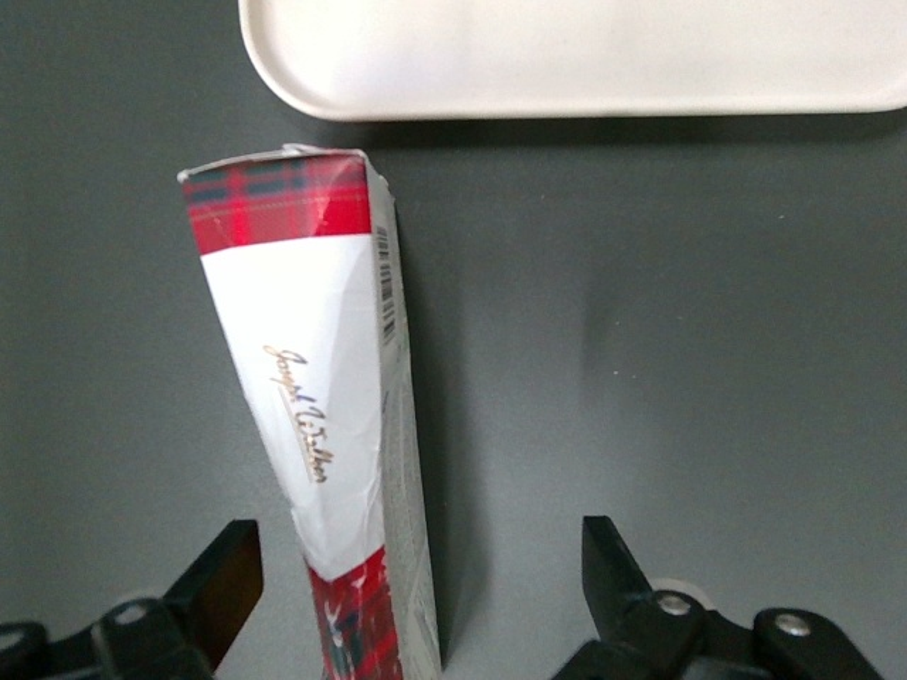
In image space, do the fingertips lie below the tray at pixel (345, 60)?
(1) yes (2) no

(1)

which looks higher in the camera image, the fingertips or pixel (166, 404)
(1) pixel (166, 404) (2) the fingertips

(1)

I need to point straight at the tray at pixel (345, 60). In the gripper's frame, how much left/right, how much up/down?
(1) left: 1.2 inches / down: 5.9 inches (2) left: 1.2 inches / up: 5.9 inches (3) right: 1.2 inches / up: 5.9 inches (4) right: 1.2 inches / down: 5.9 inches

(2)

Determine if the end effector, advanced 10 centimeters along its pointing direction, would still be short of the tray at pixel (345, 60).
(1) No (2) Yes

(1)

